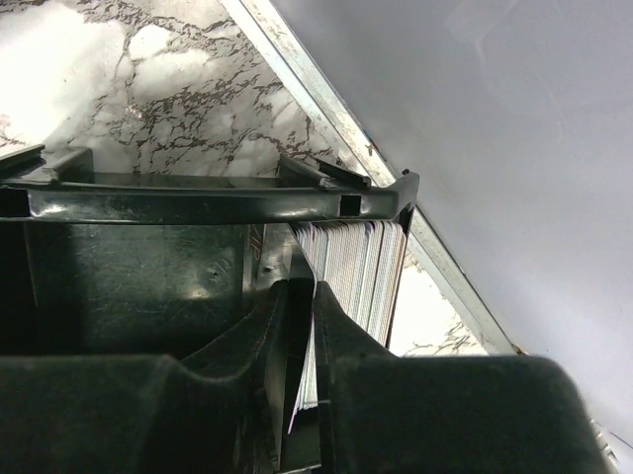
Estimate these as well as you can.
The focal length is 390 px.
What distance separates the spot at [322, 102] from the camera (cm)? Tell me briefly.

The camera sees the spot at [322, 102] at a depth of 22.6 cm.

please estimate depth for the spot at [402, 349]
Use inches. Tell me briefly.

The spot at [402, 349] appears at a camera distance of 10.2 in.

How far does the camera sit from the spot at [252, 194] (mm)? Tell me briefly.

The spot at [252, 194] has a depth from the camera of 104 mm.

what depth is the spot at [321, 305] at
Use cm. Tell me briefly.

From the viewpoint of this photo, the spot at [321, 305] is 11.5 cm away.

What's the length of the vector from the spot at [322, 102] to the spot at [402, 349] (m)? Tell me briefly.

The spot at [322, 102] and the spot at [402, 349] are 0.166 m apart.

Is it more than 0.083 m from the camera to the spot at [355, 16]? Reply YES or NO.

YES

